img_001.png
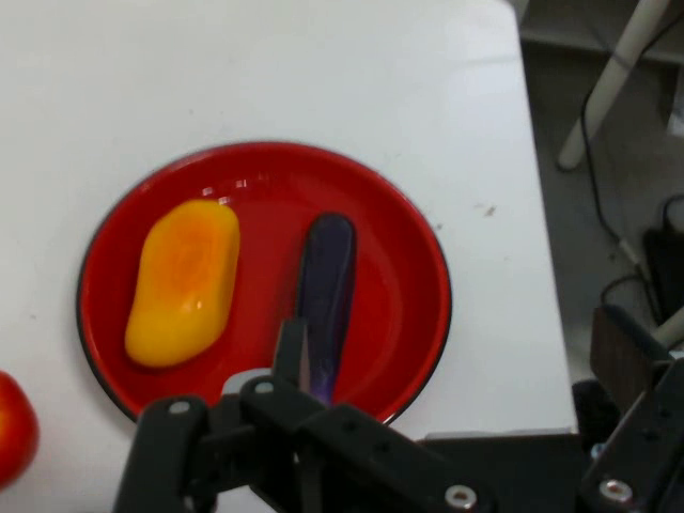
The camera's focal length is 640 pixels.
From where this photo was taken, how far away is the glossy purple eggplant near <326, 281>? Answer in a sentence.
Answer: It's roughly 41.8 cm from the lens.
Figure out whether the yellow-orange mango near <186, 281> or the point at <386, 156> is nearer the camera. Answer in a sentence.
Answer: The yellow-orange mango near <186, 281> is closest.
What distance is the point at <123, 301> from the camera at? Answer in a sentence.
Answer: The point at <123, 301> sits about 43.4 cm away.
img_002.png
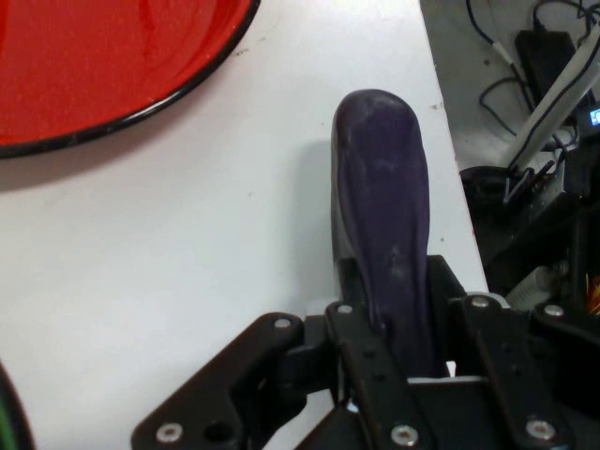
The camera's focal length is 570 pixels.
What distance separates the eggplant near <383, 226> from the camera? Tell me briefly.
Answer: 18.7 cm or so.
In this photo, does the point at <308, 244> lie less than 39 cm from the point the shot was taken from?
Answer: Yes
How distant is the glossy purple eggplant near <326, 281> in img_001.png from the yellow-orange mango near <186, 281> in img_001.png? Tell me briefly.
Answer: Looks like 8.8 cm.
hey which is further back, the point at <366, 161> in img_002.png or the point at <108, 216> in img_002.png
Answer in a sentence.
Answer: It's the point at <108, 216> in img_002.png.
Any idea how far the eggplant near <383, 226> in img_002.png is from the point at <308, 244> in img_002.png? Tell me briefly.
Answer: Best guess: 8.2 cm.
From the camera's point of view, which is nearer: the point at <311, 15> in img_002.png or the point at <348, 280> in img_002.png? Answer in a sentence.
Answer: The point at <348, 280> in img_002.png is closest.
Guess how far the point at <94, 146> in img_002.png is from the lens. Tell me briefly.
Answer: Approximately 27.2 cm.
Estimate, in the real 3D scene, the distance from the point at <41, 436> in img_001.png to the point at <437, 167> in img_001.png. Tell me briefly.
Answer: approx 35.7 cm
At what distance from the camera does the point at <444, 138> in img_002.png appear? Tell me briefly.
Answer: 29.8 cm from the camera.
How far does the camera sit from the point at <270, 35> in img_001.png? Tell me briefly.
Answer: 61.9 cm or so.
